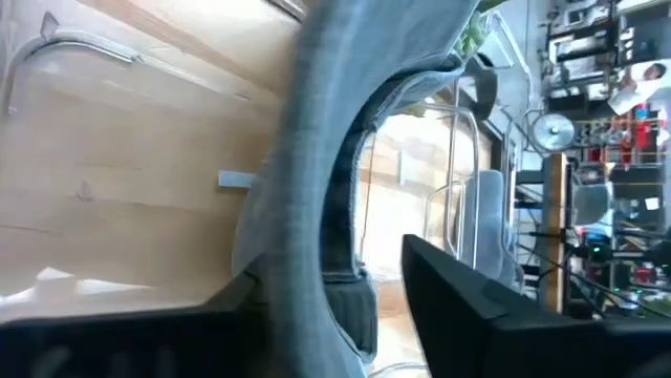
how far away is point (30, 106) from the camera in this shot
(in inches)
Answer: 5.7 inches
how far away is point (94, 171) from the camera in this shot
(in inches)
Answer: 6.5 inches
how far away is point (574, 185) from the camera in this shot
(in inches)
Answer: 63.8 inches
